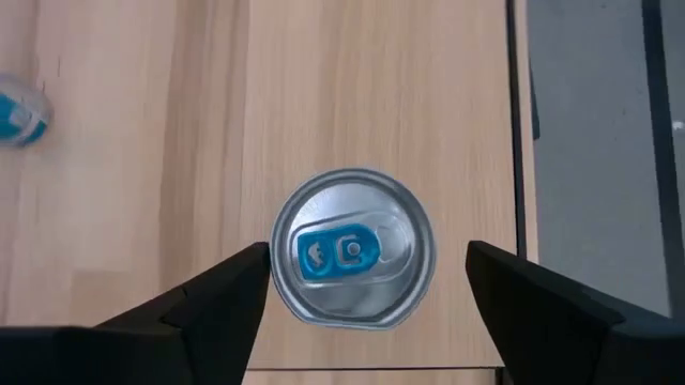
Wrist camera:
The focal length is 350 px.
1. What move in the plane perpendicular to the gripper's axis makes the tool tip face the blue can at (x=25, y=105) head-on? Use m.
0.250 m to the left and 0.027 m up should do it.
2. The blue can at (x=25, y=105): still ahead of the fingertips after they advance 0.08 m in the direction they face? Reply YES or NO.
YES
